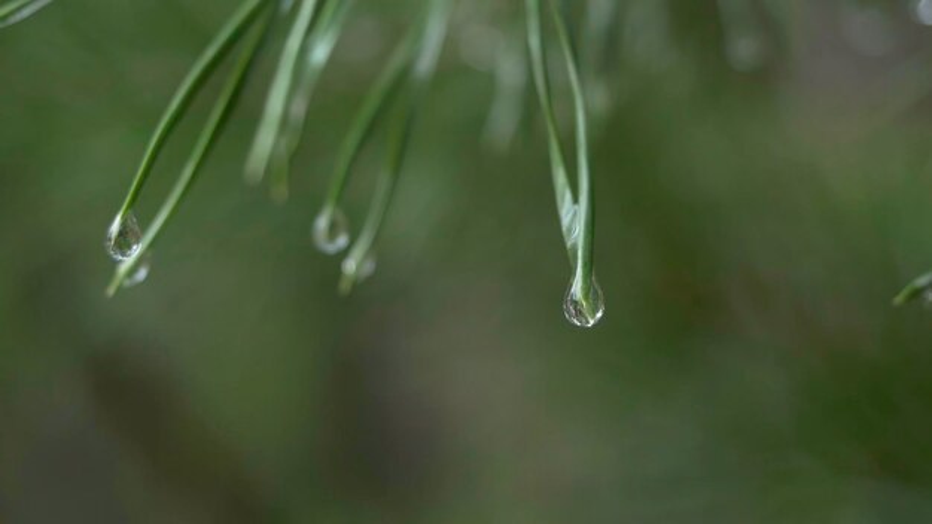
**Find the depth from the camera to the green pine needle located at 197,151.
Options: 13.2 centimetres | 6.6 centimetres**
13.2 centimetres

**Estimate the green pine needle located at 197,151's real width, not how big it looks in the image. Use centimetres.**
0.1 centimetres

